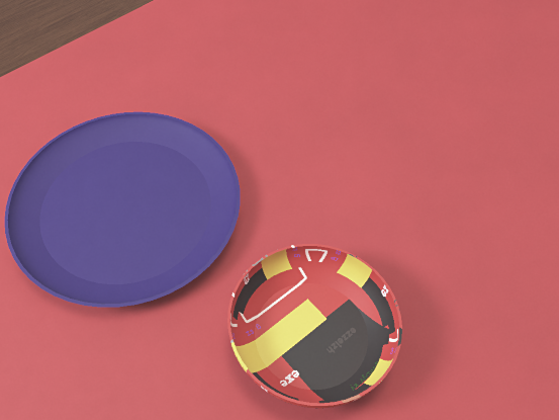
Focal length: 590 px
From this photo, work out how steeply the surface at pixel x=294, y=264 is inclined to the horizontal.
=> about 54 deg
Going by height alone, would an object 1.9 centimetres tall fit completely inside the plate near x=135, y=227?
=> nope
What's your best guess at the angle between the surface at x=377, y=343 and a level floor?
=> about 41 deg
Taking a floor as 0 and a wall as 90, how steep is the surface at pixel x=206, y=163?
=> about 22 deg
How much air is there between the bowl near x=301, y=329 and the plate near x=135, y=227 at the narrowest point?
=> about 2.5 centimetres
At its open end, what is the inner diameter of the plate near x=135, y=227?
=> about 13.5 centimetres
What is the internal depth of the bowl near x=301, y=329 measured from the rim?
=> about 1.9 centimetres
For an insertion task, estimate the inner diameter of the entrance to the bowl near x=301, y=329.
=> about 8.2 centimetres
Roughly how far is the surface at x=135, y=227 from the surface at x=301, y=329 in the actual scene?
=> about 11.4 centimetres
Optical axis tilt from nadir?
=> about 34 deg
